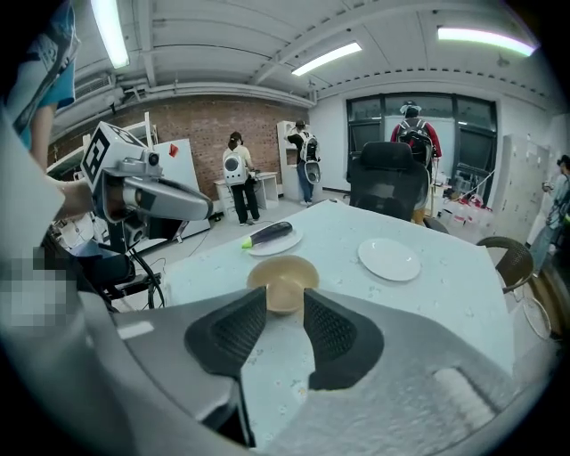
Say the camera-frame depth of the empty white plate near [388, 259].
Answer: Approx. 10.4 in
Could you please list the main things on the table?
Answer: An eggplant, two plates and a bowl.
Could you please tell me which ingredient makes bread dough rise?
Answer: Yeast.
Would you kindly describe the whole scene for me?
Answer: A gripper reaches over a pale table that holds a tan bowl, an eggplant on a plate and an empty white plate. Behind it is a room with a brick wall, bright ceiling lights and a black office chair. Several people stand around the room, some of them wearing backpack-like gear.
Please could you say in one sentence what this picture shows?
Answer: It shows a wide-angle view of a gripper above a light-coloured table with dishes and an eggplant, in a room where several people are standing.
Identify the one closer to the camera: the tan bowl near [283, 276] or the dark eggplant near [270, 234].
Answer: The tan bowl
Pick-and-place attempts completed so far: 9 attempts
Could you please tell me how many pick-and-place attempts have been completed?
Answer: So far, 9 attempts have been completed.
